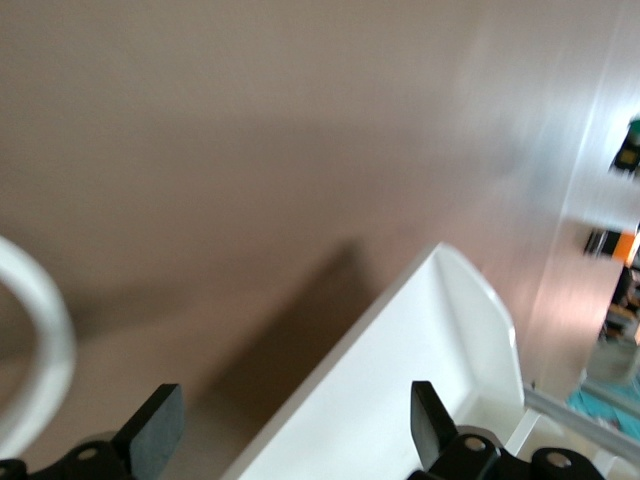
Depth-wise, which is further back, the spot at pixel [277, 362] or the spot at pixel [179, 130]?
The spot at pixel [277, 362]
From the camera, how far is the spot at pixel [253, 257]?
Around 30.5 centimeters
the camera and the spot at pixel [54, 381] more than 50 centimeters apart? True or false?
False
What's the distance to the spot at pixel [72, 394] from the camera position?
Around 24.4 centimeters
